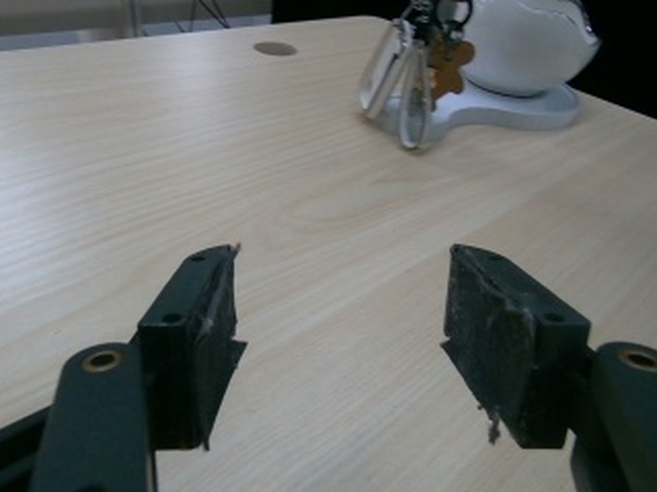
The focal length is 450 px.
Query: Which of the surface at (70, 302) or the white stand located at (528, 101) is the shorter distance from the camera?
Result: The surface at (70, 302)
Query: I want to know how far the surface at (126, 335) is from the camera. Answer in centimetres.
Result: 17.7 cm
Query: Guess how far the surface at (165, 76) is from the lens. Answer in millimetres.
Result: 387 mm
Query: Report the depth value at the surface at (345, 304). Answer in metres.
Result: 0.210 m
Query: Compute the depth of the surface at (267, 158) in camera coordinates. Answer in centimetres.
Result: 30.1 cm
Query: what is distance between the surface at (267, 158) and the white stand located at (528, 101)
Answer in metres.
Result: 0.271 m
